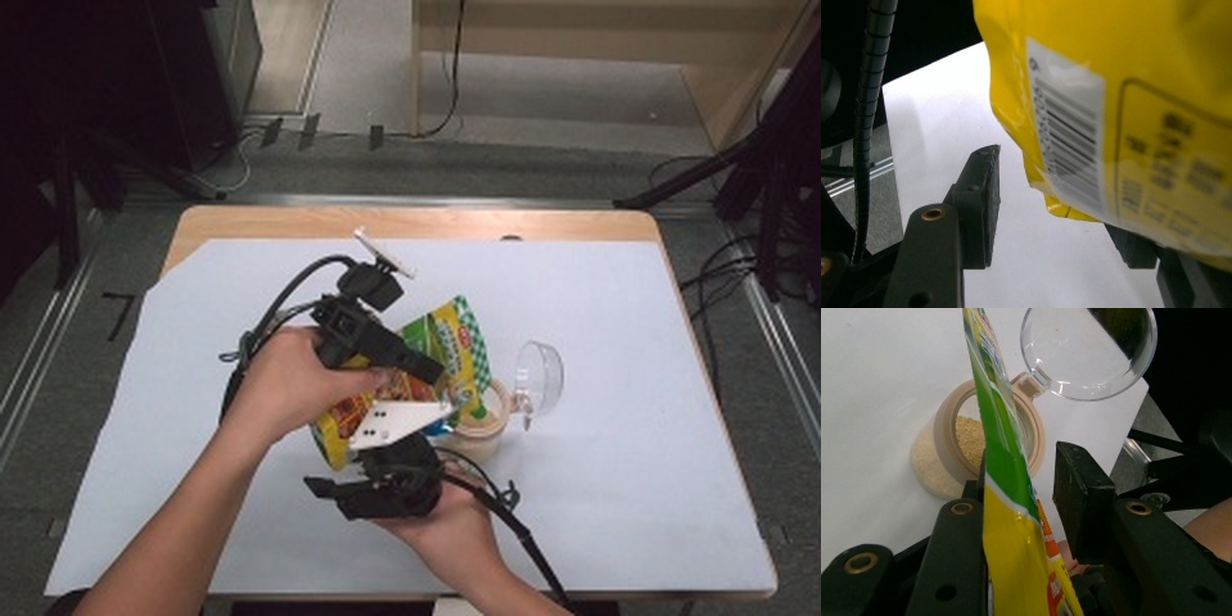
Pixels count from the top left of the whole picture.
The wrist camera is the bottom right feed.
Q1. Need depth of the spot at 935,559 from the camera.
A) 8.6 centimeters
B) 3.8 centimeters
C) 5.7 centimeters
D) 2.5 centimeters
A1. C

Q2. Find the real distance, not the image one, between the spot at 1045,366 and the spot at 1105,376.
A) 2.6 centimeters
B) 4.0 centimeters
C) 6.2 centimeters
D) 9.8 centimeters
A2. B

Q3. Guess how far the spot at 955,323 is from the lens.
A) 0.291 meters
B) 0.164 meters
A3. A

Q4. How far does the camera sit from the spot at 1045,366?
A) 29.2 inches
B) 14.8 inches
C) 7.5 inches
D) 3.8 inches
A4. C

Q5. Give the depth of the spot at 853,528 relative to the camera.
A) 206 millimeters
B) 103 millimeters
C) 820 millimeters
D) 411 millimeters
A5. A

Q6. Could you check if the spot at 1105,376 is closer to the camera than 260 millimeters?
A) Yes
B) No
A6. A

